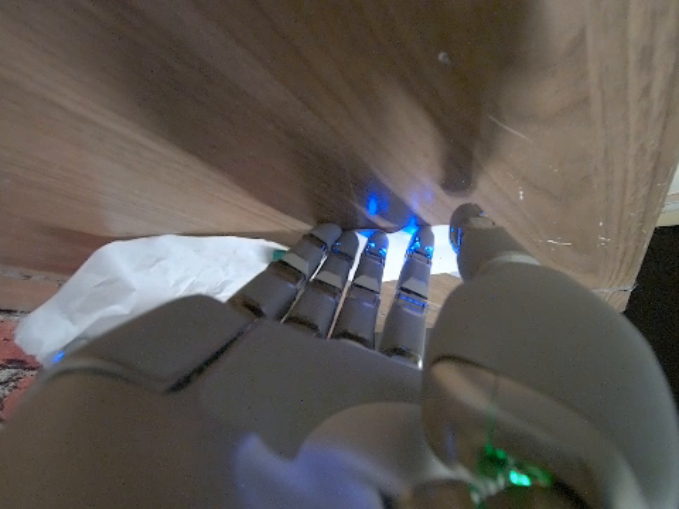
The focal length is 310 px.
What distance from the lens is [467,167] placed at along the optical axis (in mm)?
148

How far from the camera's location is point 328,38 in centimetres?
9.6

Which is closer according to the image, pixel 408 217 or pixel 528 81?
pixel 528 81

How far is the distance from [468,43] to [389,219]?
11.0 centimetres

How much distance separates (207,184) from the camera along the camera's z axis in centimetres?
16.7

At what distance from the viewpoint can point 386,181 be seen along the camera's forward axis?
0.16 metres

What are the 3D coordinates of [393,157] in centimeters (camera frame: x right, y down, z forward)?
(2.6, -4.1, 14.3)

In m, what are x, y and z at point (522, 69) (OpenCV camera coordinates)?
(0.061, -0.057, 0.100)

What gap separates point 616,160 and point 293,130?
0.499 ft

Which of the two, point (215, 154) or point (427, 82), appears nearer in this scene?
point (427, 82)

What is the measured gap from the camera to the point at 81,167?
0.16m

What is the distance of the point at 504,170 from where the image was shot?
0.15 metres

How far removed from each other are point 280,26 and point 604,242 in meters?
0.28

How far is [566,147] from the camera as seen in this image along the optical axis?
0.433ft

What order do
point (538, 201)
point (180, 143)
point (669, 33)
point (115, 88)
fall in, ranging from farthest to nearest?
1. point (538, 201)
2. point (180, 143)
3. point (115, 88)
4. point (669, 33)

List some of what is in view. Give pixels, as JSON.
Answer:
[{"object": "paper", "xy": [152, 280]}]

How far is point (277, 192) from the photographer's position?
0.17 m

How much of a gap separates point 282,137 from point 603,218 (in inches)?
8.31
